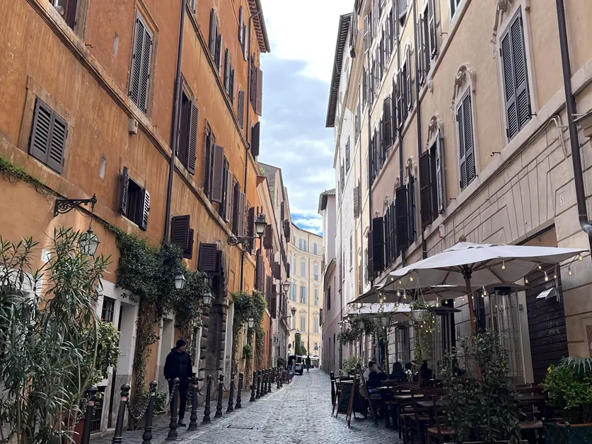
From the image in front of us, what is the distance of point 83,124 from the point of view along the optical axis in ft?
29.6

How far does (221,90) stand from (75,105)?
10175mm

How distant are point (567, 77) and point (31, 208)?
6.99 meters

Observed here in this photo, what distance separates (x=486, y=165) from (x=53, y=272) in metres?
7.61

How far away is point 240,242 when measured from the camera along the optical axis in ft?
66.4

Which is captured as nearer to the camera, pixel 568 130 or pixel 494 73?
pixel 568 130

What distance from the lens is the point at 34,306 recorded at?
575 cm

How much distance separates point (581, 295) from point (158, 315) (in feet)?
27.1

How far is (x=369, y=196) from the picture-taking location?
23.8 meters

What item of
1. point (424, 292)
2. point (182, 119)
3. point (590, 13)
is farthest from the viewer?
point (182, 119)

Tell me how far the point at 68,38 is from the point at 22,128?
178cm

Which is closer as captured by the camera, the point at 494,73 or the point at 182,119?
the point at 494,73

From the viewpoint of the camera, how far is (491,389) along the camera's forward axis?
590cm

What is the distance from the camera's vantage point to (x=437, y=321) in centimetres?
1285

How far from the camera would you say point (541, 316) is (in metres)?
8.20

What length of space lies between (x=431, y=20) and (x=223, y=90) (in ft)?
24.4

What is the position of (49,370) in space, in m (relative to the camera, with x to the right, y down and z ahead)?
(-2.31, 1.40, 5.49)

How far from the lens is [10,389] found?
5412 mm

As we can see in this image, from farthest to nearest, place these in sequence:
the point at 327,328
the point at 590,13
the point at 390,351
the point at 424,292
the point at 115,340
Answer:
the point at 327,328 → the point at 390,351 → the point at 424,292 → the point at 115,340 → the point at 590,13

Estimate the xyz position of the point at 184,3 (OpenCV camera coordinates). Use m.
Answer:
(-2.71, -5.33, 14.01)

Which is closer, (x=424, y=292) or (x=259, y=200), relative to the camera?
(x=424, y=292)

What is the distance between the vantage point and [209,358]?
17618 millimetres

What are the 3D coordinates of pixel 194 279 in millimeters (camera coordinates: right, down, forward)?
(-2385, 1368, 13607)
